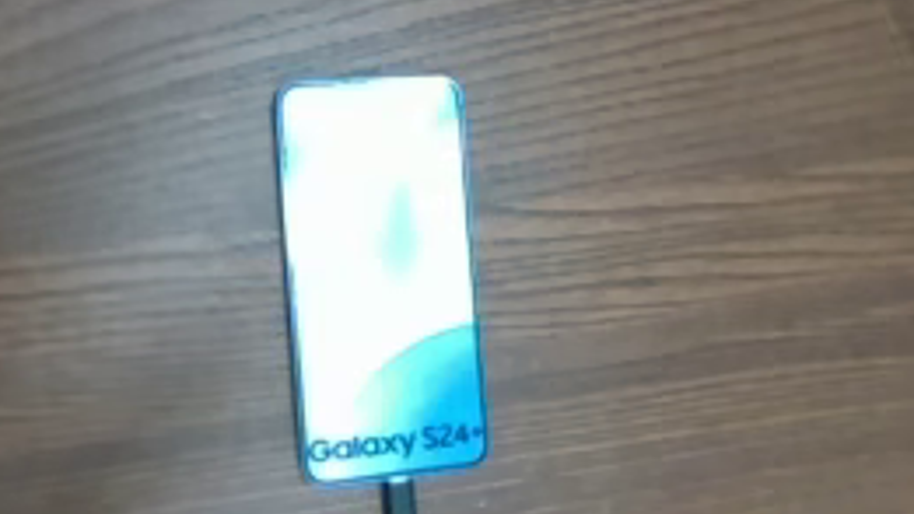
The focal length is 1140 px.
To grasp the phone, the gripper must open about 73 millimeters.
The object referred to as the phone is roughly 159 millimeters long.
The camera is separated from the phone by 456 millimeters.
